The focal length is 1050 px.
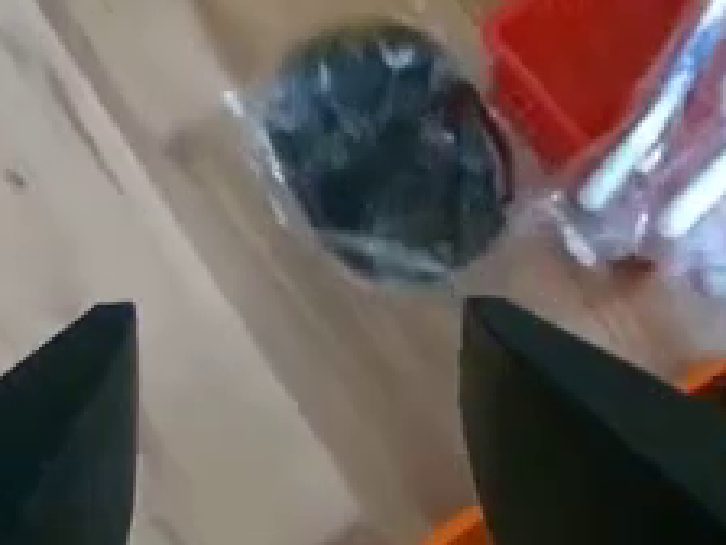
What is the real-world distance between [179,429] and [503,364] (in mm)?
273

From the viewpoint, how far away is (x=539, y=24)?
364mm

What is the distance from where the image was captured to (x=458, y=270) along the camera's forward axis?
376 mm

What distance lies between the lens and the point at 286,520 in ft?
1.17

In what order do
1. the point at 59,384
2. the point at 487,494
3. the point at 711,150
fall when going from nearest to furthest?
the point at 59,384, the point at 487,494, the point at 711,150

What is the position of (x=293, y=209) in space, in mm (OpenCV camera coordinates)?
(-25, -22, 370)

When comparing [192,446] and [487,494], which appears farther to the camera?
[192,446]

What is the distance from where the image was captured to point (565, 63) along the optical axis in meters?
0.39

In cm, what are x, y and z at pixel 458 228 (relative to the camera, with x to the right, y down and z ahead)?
(3.2, -1.6, 37.5)

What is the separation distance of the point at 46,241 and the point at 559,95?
19.0 cm

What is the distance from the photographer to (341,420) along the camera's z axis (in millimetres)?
363

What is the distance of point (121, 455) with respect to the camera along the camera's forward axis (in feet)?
0.30

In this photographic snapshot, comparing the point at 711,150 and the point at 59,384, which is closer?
the point at 59,384

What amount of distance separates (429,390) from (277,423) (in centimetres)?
5.3

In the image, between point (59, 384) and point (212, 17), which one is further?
point (212, 17)

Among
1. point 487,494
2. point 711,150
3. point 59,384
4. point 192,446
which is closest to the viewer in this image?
point 59,384

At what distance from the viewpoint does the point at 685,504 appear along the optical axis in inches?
2.79

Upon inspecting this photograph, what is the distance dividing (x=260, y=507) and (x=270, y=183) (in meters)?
0.11

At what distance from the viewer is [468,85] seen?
385 millimetres

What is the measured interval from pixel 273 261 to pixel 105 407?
28.4cm

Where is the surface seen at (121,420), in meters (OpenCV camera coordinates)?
(-0.021, 0.013, 0.091)

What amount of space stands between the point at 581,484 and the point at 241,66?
0.31 metres

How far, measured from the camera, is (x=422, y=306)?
37.3 cm
